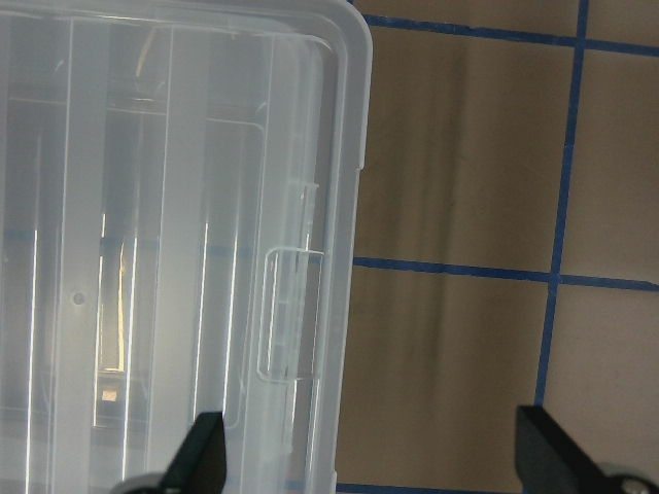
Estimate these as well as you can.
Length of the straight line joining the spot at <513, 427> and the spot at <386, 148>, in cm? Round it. 32 cm
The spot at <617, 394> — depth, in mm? 506 mm
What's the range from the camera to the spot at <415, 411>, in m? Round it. 0.50 m
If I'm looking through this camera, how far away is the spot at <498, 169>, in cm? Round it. 48 cm
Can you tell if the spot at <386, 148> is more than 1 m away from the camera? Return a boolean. False
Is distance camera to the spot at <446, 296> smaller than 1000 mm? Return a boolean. True
